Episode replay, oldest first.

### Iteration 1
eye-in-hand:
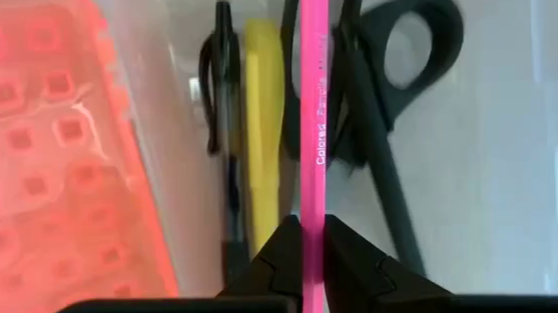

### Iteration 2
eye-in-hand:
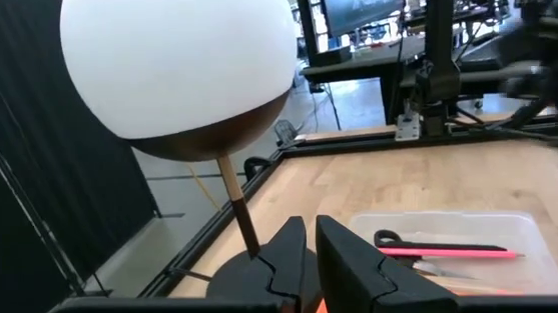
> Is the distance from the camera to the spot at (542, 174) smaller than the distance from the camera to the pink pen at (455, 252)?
no
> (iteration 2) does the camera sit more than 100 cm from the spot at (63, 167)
yes
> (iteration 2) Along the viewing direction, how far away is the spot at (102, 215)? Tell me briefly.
Close to 215.9 cm.
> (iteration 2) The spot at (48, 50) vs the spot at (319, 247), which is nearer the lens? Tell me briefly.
The spot at (319, 247) is the nearer one.
